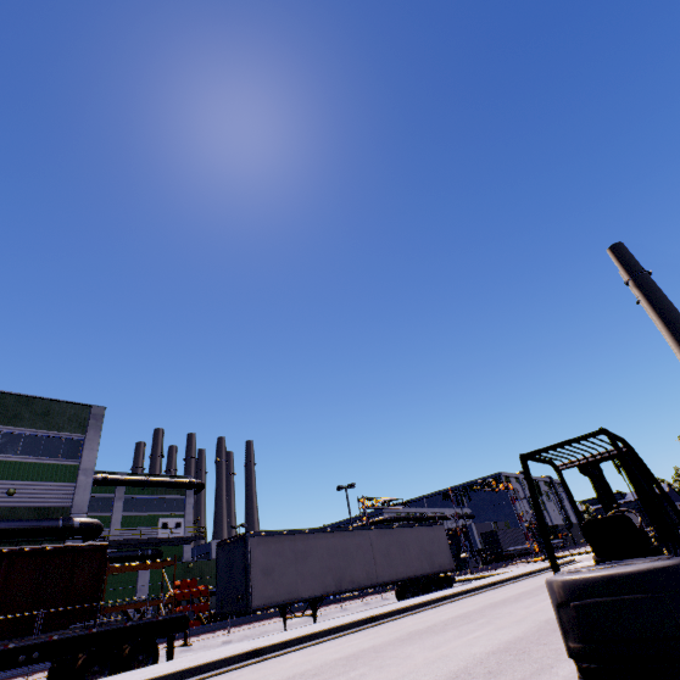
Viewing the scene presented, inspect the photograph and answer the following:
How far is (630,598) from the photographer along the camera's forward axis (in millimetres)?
2866

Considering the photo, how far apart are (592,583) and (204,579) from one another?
42122mm

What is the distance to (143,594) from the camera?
32632 mm

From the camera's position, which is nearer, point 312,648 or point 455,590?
point 312,648

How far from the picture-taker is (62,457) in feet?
86.4

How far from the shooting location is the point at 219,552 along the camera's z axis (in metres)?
17.9

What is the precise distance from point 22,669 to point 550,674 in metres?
21.4

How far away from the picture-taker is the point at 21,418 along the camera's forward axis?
25516 mm

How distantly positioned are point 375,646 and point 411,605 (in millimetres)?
7231

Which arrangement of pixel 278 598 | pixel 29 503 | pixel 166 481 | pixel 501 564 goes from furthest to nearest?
pixel 501 564 → pixel 166 481 → pixel 29 503 → pixel 278 598

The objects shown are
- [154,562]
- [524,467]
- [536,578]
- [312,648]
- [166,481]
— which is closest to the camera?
[524,467]

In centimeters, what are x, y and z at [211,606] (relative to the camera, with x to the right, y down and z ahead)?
(-1189, 2450, 3629)

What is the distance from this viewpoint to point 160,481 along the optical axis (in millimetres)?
44074

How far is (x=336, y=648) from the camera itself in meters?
10.4

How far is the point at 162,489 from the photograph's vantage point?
45.5 m

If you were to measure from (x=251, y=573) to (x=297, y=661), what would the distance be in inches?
288

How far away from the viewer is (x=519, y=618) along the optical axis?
32.8 ft

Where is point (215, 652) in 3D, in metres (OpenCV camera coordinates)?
(-3.72, 9.26, 11.73)

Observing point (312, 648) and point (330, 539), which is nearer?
point (312, 648)

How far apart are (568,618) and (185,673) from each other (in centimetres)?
1023

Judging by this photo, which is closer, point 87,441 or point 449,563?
point 449,563

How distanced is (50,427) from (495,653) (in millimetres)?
29895

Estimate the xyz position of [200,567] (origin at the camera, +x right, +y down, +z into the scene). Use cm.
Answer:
(-1320, 2141, 3702)
